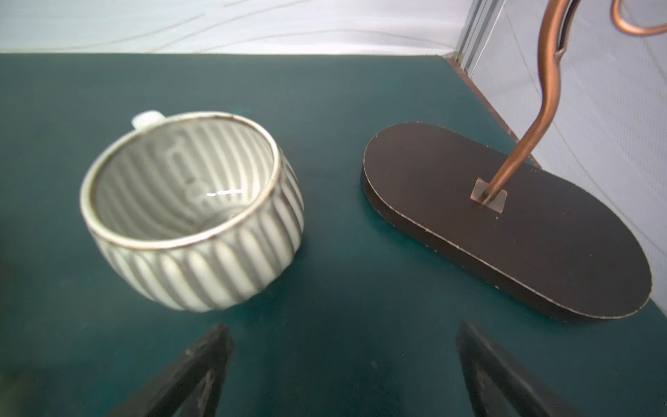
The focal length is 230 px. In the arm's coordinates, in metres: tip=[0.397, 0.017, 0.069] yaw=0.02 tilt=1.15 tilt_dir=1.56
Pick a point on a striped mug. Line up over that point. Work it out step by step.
Striped mug: at (194, 224)
Going straight down, the gripper lands at: (329, 363)
Offset right in the image ≈ -0.099 m
Offset up in the image ≈ 0.074 m
Image right, in the arm's axes = (cos(yaw), sin(yaw)) = (cos(0.02), sin(0.02)) = (1.000, 0.020)
Image up, in the arm's axes = (-sin(yaw), cos(yaw)) = (-0.020, 1.000)
Move = offset right × image right + offset up × image up = -0.099 × (1.000, 0.020) + 0.074 × (-0.020, 1.000) = (-0.100, 0.072) m
Goal = tip + move = (0.397, 0.017) + (-0.100, 0.072) = (0.297, 0.089) m
Distance to move = √((-0.100)² + 0.072²) = 0.123 m
Already lined up (within 0.02 m)? 0.123 ≥ 0.02, so no
